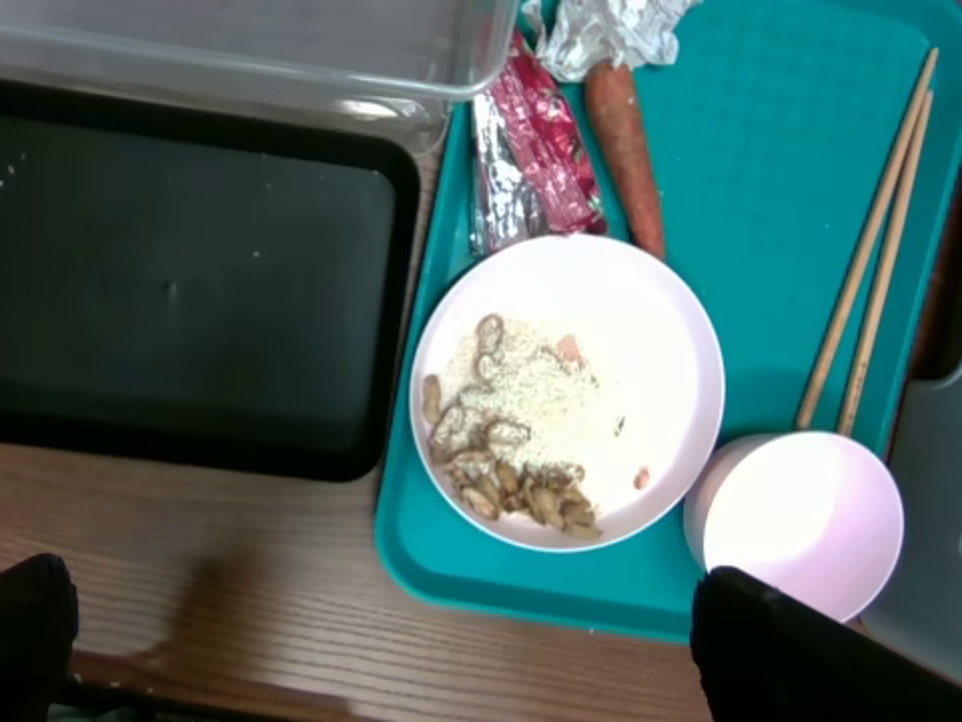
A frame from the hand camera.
- lateral correction for the white plate at (578, 281): right
- end effector approach offset of the silvery wrapper at (618, 31): 12.7 inches
- the silvery wrapper at (618, 31) left or right of hand: right
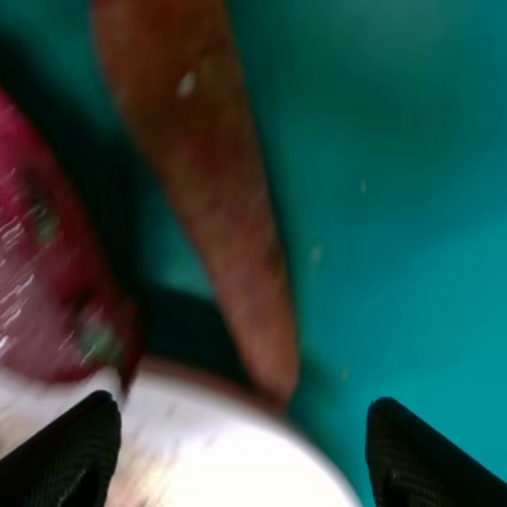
- lateral correction for the white plate at (210, 452): left
- end effector approach offset of the white plate at (210, 452): 1.4 inches
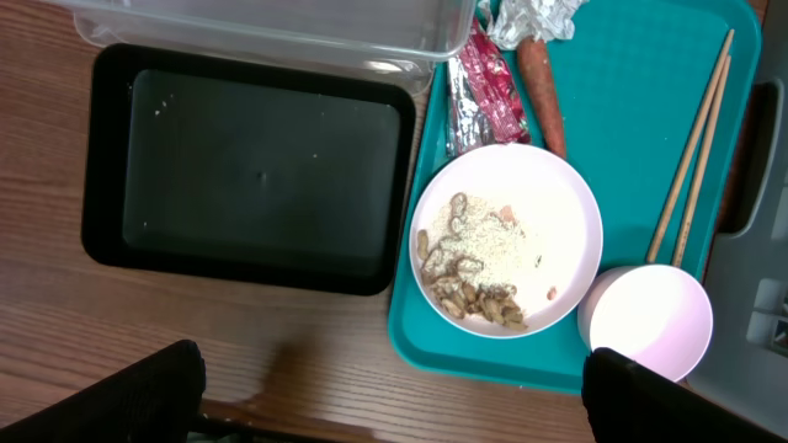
- lateral correction for the silvery wrapper at (537, 19): right
- end effector approach offset of the white plate at (515, 174): 11.5 inches
